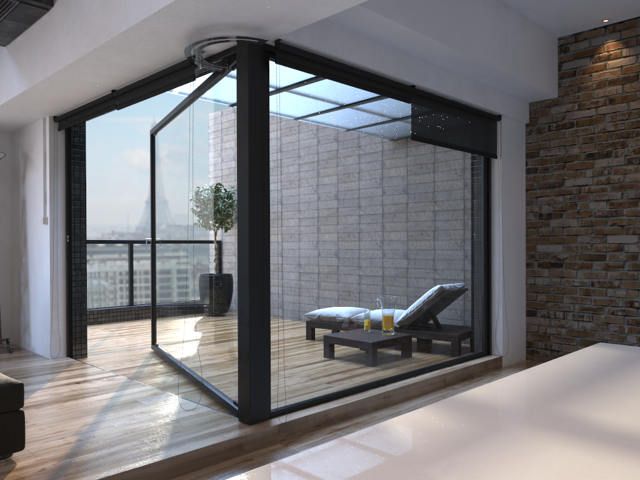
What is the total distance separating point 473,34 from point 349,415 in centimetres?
267

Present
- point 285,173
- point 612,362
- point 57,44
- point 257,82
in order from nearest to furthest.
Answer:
point 612,362 < point 257,82 < point 285,173 < point 57,44

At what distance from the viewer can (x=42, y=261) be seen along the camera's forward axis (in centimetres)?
481

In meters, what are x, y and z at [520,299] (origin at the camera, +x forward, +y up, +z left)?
(4.97, -0.46, -1.80)

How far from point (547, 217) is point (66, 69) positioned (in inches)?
156

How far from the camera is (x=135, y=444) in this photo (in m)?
2.66

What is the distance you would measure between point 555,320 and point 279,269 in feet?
9.60

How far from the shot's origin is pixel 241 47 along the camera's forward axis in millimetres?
2959

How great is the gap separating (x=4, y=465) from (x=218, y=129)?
2.11 metres

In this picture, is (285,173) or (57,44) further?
(57,44)

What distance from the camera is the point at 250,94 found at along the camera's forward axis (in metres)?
2.93

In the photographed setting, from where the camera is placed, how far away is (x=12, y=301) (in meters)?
5.37

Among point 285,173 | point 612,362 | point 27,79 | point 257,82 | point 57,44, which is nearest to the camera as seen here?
point 612,362

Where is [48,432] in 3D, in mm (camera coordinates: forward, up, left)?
(2830, -941, 1387)

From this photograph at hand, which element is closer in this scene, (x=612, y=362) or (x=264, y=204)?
(x=612, y=362)

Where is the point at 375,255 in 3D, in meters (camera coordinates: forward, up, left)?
(3.73, -0.05, -0.37)

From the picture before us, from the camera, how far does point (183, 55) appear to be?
3.21 m

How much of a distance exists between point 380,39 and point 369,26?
0.74ft

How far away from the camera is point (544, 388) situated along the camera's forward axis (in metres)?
0.95

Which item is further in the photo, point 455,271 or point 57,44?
point 455,271

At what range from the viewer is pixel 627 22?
175 inches

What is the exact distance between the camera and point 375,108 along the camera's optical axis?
12.2 ft

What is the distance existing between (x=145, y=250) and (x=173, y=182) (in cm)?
335
